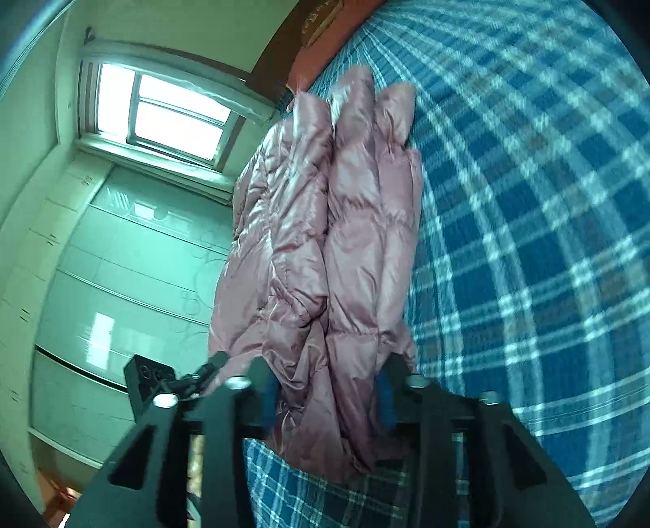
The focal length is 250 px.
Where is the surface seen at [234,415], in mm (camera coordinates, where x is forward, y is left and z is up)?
(62, 28, -43)

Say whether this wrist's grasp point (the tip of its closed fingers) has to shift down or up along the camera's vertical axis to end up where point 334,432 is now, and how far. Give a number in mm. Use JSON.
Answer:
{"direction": "down", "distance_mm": 31}

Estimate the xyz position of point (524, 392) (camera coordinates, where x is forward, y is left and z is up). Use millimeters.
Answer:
(76, -88, -54)

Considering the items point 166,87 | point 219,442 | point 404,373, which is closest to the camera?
point 219,442

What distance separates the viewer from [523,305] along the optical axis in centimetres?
9.1

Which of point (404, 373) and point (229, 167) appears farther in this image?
point (229, 167)

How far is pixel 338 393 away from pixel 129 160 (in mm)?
2671

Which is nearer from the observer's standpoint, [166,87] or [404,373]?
[404,373]

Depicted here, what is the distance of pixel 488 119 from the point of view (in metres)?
0.13

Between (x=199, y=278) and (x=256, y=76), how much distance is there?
1705 millimetres

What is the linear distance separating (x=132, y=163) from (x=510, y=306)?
8.982ft

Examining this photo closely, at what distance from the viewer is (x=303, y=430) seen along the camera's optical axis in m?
0.09

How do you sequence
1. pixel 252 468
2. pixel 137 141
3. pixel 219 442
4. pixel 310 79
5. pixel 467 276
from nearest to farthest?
pixel 219 442
pixel 467 276
pixel 252 468
pixel 310 79
pixel 137 141

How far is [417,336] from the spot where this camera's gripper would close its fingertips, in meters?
0.06

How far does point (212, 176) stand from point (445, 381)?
2.47 m

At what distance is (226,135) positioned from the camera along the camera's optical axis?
6.106ft

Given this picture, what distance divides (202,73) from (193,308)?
72.69 inches

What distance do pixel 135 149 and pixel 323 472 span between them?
2.72m

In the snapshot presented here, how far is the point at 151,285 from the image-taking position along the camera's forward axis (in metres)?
1.69

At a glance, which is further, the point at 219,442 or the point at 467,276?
the point at 467,276

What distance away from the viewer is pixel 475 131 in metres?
0.14

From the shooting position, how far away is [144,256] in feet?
5.62

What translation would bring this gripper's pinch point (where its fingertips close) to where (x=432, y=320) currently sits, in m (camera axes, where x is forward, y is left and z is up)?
(0.007, -0.060, 0.008)

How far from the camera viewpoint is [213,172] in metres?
2.08

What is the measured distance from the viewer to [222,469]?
0.04 m

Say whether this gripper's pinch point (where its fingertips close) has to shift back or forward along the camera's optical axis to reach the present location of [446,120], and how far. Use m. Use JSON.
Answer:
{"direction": "forward", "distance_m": 0.038}

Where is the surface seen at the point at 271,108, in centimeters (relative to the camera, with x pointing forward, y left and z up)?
(145.6, 39.2, 114.0)
